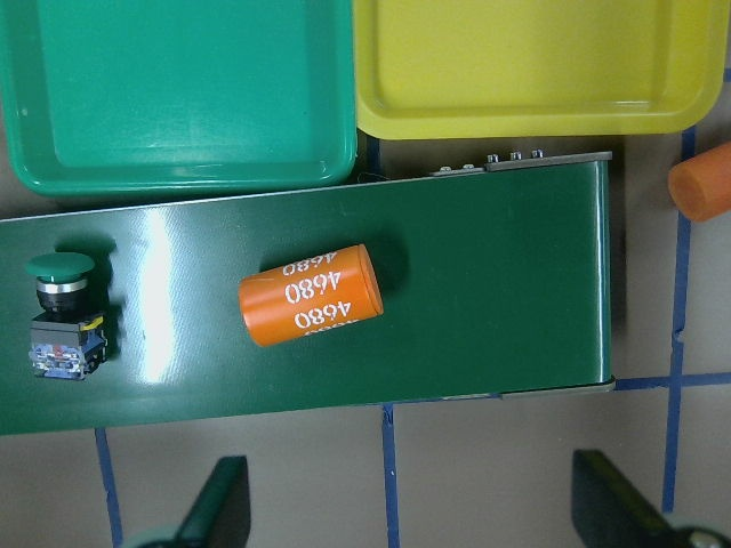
fingertips → the green-capped button located at (x=54, y=267):
27.6 cm.
